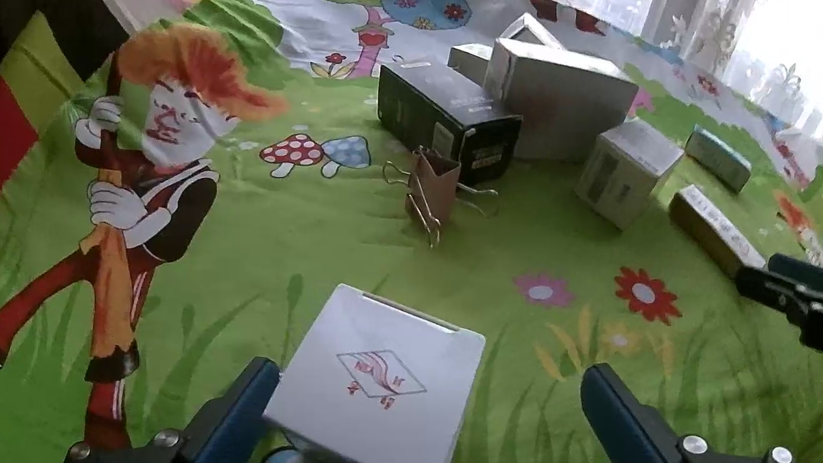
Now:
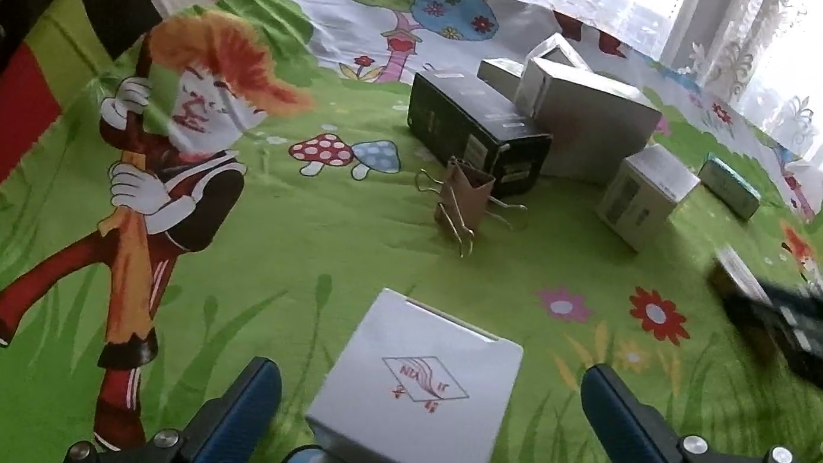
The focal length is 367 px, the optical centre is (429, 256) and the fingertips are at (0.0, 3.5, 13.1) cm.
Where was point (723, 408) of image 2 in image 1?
[721, 388]
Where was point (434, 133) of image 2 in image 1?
[403, 124]
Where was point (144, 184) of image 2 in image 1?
[121, 199]
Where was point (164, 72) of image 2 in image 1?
[135, 88]
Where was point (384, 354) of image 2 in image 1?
[338, 350]
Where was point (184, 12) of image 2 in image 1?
[151, 27]
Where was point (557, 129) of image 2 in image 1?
[528, 110]
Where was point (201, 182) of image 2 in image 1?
[176, 193]
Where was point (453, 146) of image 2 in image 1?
[422, 135]
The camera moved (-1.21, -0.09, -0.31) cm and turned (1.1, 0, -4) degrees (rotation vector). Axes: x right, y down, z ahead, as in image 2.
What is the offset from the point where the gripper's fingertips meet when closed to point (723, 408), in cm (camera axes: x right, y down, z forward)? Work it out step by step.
Match in image 1: (721, 388)
Lens distortion: too large to triangulate
Estimated depth ~ 12.8 cm
Right of the camera ~ 14.9 cm
Down from the camera ~ 7.7 cm
From the fingertips = (right, down, depth) - fingertips = (14.9, 7.7, 12.8) - (0.0, 3.5, 13.1) = (14.9, 4.2, -0.3) cm
If I closed now, would that point be between the fingertips? no
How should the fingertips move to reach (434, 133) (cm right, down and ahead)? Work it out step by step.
Match in image 1: (403, 124)
Lens distortion: small
Corrected for the turn = (403, 124) rotated by (-1.1, 0, 4) degrees = (412, 130)
Parallax in x = 412 - 434 = -22 px
Pixels from centre = 412 - 429 = -17 px
Depth = (focal length * move right - pixels from centre * move ahead) / parallax = (367 * (-1.21) - (-17) * (-0.31)) / (-22) = (-444.07 - 5.27) / (-22) = -449.34 / (-22) = 20.4 cm
Right of the camera ~ 0.3 cm
Down from the camera ~ -7.1 cm
From the fingertips = (right, down, depth) - fingertips = (0.3, -7.1, 20.4) - (0.0, 3.5, 13.1) = (0.3, -10.6, 7.3) cm
If I closed now, would that point be between the fingertips? no
